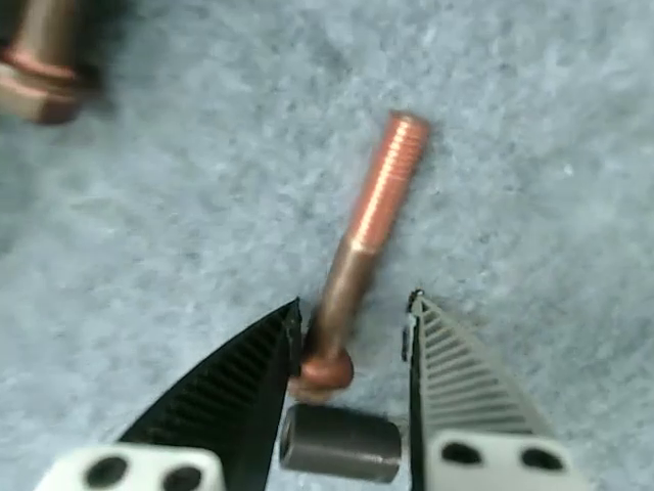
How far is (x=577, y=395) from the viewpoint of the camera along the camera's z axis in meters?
0.145

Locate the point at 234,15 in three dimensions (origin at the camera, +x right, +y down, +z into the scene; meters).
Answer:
(-0.017, -0.043, 0.087)

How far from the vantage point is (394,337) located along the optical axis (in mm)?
129

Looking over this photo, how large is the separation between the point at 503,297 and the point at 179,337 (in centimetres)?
8.8

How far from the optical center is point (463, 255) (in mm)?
116

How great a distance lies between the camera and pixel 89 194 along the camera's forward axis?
103 mm

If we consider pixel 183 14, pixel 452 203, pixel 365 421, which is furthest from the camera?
pixel 365 421

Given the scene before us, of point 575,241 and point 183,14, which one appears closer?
point 183,14

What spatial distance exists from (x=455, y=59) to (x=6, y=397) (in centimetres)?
15.0

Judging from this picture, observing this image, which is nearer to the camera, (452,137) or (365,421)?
(452,137)

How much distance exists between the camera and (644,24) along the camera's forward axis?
90 mm

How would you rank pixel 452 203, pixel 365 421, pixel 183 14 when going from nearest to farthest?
pixel 183 14, pixel 452 203, pixel 365 421

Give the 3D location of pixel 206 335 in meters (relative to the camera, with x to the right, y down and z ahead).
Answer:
(-0.033, 0.024, 0.125)

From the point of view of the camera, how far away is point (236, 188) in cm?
10.4

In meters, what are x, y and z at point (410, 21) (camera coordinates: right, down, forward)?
(0.016, -0.043, 0.089)

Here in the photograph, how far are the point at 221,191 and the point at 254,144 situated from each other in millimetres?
14

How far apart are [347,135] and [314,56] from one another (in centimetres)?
1.7

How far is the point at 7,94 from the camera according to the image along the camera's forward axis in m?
0.077

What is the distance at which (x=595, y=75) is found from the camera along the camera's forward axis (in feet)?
0.311

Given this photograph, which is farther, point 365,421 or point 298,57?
point 365,421

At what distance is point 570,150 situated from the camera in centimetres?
10.3

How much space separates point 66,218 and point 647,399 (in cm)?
17.6

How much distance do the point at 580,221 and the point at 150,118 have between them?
0.101m
